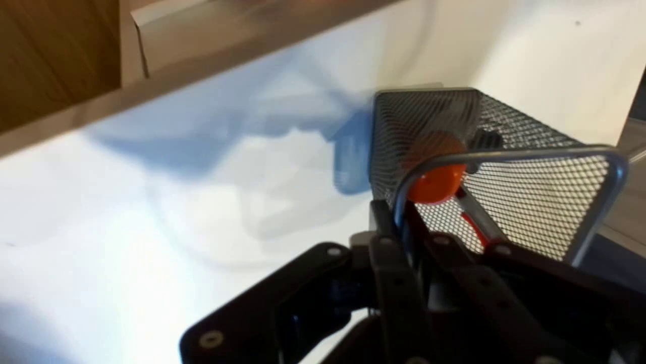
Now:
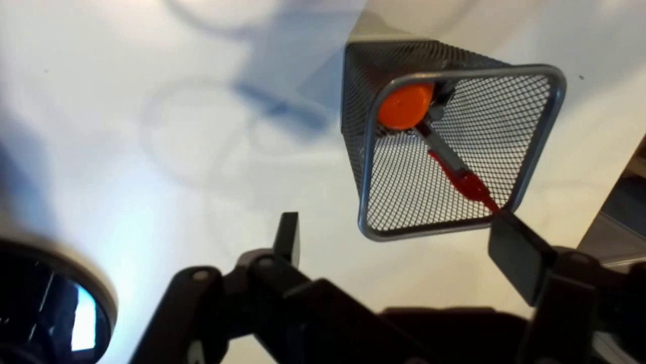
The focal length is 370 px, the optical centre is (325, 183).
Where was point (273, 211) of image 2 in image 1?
hidden
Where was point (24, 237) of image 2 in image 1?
out of view
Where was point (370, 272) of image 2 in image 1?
hidden
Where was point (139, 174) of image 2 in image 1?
[149, 300]
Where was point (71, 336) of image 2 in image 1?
out of view
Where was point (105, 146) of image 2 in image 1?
[102, 290]
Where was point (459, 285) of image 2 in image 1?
hidden
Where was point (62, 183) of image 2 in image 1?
[72, 341]
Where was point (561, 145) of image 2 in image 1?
[570, 95]
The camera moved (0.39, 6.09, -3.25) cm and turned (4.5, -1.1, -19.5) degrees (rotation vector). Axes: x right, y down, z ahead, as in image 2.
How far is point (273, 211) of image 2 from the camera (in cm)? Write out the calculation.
Match in image 1: hidden, so can't triangulate
Depth ≈ 32.6 cm
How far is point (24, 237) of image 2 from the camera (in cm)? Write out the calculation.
Match in image 1: out of view, so can't triangulate
Depth ≈ 29.0 cm
